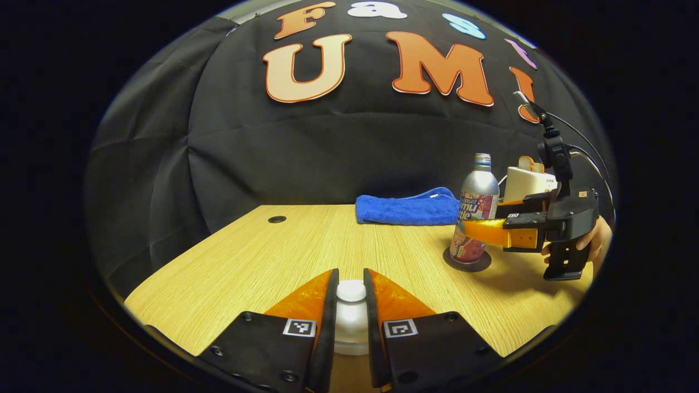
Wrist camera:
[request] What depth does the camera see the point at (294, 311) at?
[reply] Depth: 3.1 inches.
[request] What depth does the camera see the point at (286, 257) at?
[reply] Depth: 12.2 inches.
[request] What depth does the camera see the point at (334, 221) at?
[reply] Depth: 19.7 inches.
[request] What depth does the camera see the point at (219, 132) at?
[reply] Depth: 20.0 inches.
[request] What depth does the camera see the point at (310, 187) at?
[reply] Depth: 24.6 inches.
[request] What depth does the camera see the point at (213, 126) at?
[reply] Depth: 19.4 inches.
